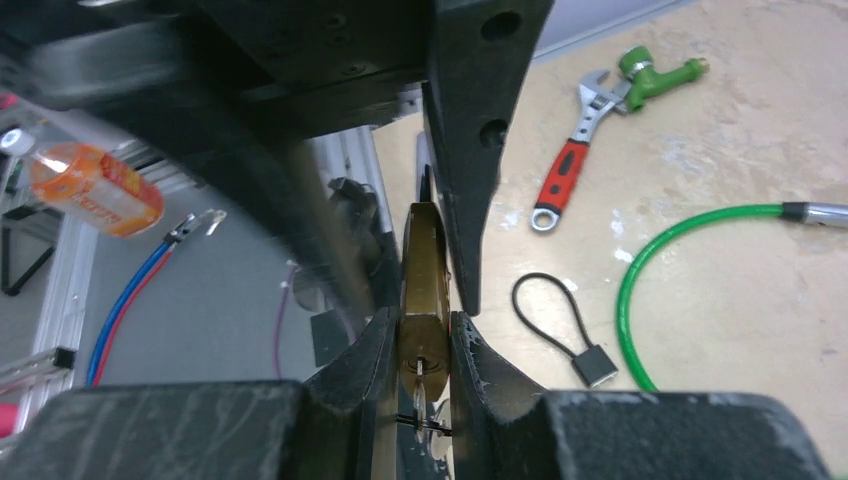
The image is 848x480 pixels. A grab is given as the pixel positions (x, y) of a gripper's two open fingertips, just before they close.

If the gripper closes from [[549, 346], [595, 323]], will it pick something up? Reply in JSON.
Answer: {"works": false, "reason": "misses"}

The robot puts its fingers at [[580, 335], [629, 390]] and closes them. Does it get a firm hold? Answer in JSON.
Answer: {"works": true}

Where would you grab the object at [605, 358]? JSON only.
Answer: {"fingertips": [[566, 377], [614, 350]]}

